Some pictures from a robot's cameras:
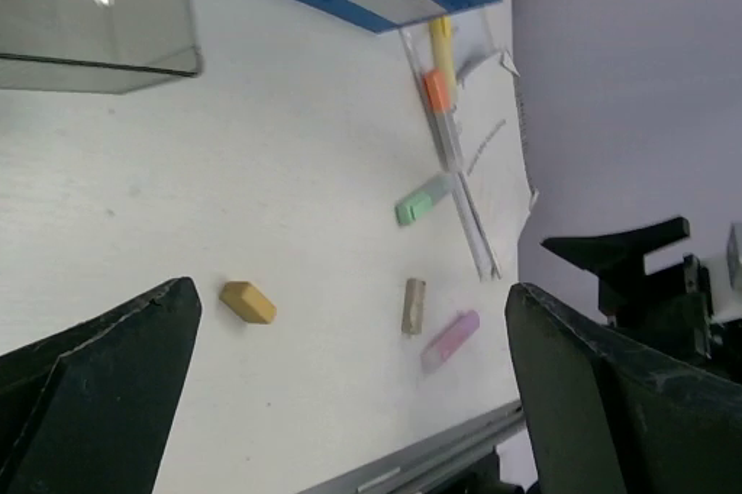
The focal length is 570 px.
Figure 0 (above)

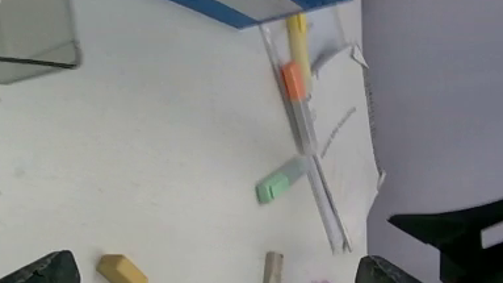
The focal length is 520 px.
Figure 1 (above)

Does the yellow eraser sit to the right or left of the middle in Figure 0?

left

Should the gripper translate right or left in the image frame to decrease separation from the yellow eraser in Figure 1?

left

